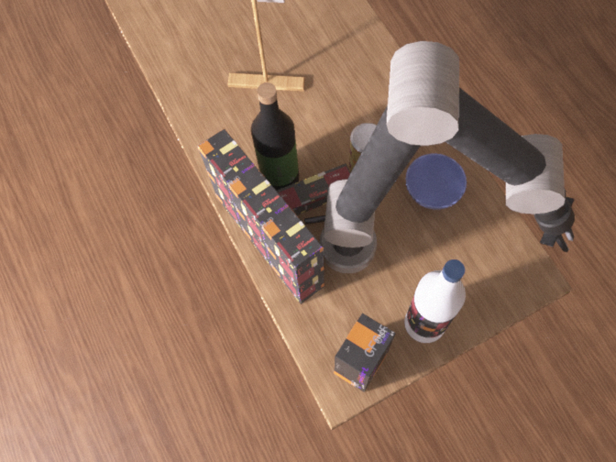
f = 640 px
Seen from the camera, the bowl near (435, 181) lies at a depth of 50.3 inches.
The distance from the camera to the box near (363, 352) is 39.5 inches.
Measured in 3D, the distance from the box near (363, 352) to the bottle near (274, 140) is 15.1 inches.
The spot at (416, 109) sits 27.6 inches from the camera.
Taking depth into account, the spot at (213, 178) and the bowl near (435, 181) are 17.3 inches apart.
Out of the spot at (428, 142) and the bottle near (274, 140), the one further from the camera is the bottle near (274, 140).
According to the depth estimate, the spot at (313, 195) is 48.6 inches from the camera.
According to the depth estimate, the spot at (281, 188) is 49.0 inches from the camera.
